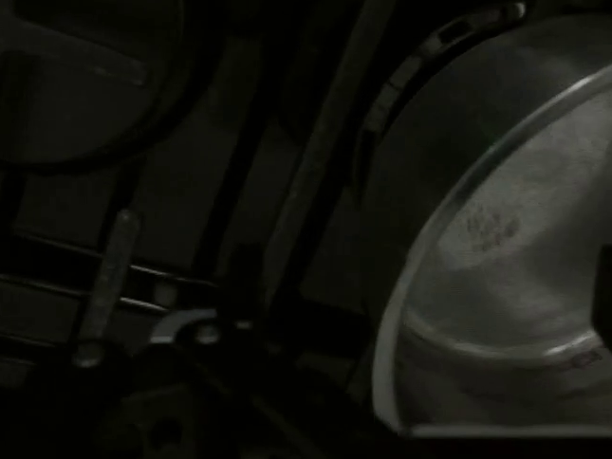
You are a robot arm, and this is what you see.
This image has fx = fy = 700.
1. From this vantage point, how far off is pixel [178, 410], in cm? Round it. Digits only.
12
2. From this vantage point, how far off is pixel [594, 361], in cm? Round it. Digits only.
26
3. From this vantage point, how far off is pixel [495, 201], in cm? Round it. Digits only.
24
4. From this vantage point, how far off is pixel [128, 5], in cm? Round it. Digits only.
22
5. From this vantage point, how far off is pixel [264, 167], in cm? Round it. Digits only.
26
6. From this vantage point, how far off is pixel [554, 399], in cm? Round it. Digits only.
25
